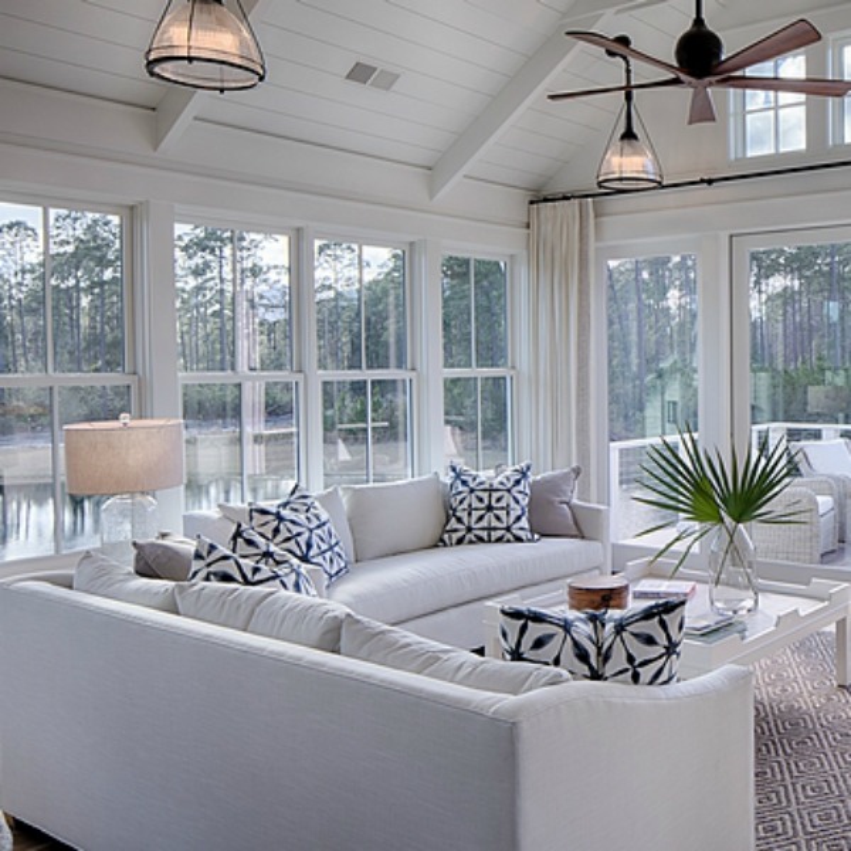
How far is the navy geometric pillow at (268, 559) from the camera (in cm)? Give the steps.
Edges: (232, 533), (317, 593)
Physical size ≈ 34.1 cm
Size in pixels = √((317 − 232)² + (593 − 533)²) = 104 px
Focal length ≈ 1020 px
Depth = focal length × physical size ÷ size in pixels = 1020 × 34.1 ÷ 104 = 334.4 cm
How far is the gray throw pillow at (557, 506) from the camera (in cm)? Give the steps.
Edges: (557, 470), (557, 537)
Physical size ≈ 35.7 cm
Size in pixels = 537 − 470 = 67 px
Depth = focal length × physical size ÷ size in pixels = 1020 × 35.7 ÷ 67 = 543.5 cm
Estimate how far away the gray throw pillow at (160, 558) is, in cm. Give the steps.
Edges: (134, 558), (193, 558)
Physical size ≈ 17.9 cm
Size in pixels = 193 − 134 = 59 px
Depth = focal length × physical size ÷ size in pixels = 1020 × 17.9 ÷ 59 = 309.5 cm
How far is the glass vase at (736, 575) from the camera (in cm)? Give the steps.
Edges: (731, 526), (735, 615)
Physical size ≈ 33.9 cm
Size in pixels = √((735 − 731)² + (615 − 526)²) = 89 px
Depth = focal length × physical size ÷ size in pixels = 1020 × 33.9 ÷ 89 = 388.5 cm
